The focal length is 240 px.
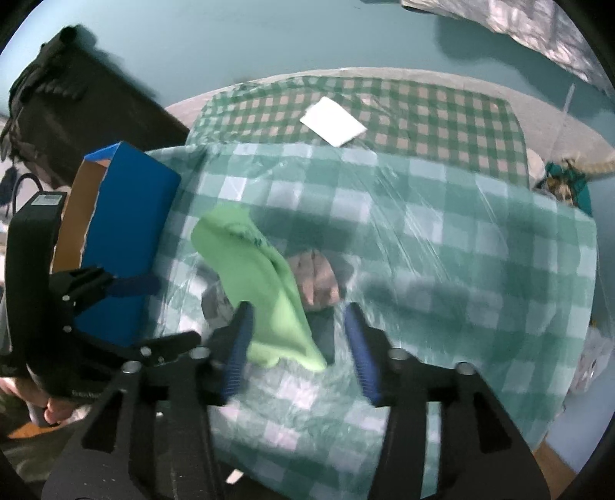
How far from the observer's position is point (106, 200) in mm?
203

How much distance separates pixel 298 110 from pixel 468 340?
0.761 m

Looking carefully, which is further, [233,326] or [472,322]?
[472,322]

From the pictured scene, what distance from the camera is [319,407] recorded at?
180 mm

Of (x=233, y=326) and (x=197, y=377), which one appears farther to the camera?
(x=233, y=326)

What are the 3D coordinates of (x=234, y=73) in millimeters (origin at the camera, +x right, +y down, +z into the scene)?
(-236, -658, 690)

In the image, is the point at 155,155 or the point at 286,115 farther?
the point at 286,115

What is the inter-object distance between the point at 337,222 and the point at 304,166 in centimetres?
7.2

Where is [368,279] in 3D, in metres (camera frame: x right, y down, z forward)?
(0.059, 0.026, 0.192)

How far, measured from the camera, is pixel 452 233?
0.172 metres

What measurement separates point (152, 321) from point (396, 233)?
31.6cm

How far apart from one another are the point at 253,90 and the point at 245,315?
0.888 meters

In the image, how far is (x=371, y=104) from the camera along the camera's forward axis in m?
0.572

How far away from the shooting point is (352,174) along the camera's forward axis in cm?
21.5

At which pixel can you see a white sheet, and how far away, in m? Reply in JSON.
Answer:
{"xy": [333, 121], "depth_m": 0.605}

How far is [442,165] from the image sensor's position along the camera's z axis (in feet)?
0.605

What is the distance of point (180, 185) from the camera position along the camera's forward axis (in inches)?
11.75

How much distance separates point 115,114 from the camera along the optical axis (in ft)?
2.288
